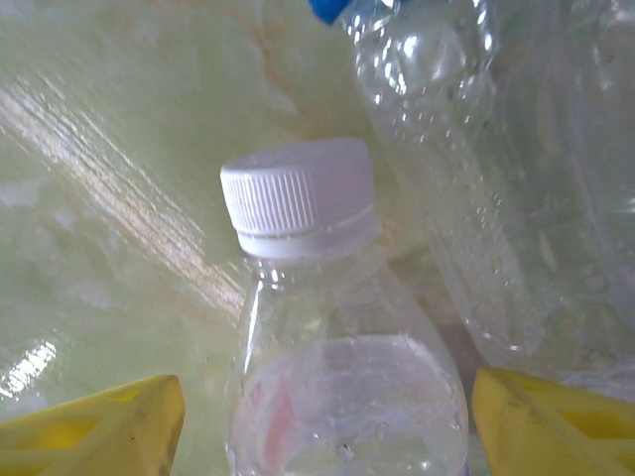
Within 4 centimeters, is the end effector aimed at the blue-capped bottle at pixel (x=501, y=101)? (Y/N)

N

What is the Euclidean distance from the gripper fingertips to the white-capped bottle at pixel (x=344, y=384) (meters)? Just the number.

0.006

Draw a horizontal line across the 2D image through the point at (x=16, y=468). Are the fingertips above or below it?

above

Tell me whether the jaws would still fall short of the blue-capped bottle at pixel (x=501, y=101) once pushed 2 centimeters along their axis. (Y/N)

Y

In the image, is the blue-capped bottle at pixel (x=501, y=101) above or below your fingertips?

above

